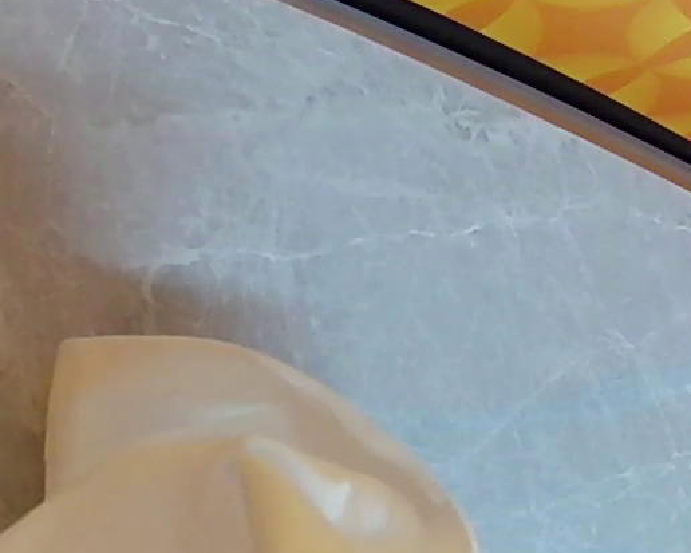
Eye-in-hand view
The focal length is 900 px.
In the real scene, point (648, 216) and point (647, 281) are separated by 2.8 centimetres, point to point.
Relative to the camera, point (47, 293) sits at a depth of 18.6 centimetres.
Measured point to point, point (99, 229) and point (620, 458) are 19.8 centimetres apart.
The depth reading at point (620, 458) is 30.1 centimetres.
